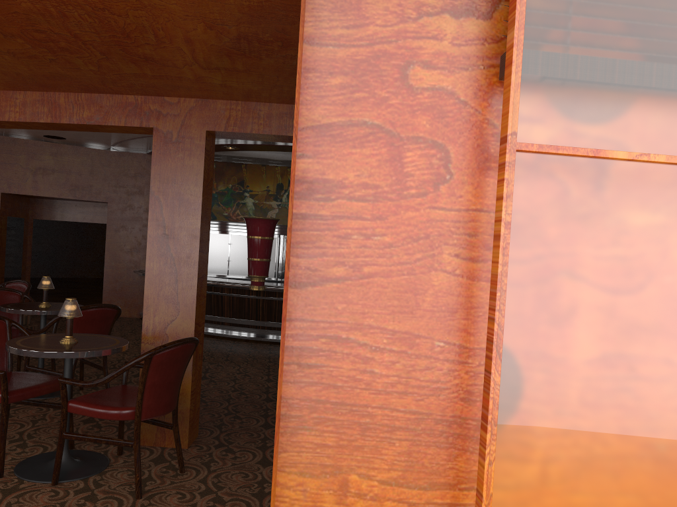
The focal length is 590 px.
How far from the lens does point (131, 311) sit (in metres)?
12.7

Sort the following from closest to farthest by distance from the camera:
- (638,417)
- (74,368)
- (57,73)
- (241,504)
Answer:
(638,417) → (241,504) → (57,73) → (74,368)

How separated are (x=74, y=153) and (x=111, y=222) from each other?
1.59 meters

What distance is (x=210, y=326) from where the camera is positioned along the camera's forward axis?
10.9 meters

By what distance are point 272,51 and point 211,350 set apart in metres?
7.28

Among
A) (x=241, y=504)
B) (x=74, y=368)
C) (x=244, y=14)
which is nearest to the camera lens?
(x=244, y=14)

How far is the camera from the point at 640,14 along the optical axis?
1238 mm

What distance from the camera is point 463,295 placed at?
1.32m

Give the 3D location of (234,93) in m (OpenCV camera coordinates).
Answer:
(-0.63, -1.02, 3.55)

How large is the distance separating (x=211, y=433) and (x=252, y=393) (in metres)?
1.19

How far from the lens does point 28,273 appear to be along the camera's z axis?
12860 mm

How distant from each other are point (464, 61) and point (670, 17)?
1.43ft

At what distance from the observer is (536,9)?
1.21 metres

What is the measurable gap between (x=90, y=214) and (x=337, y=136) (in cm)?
1292

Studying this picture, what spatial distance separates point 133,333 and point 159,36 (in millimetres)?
8766

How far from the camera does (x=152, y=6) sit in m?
2.30

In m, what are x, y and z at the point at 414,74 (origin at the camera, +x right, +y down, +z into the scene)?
(0.17, -0.42, 1.30)

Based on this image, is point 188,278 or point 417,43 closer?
point 417,43

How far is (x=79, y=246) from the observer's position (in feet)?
78.0

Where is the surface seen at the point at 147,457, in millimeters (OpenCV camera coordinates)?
(-1170, 1201, 3582)

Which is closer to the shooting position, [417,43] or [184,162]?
[417,43]

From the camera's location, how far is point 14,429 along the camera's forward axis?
12.9 ft

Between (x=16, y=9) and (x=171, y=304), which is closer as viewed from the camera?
(x=16, y=9)
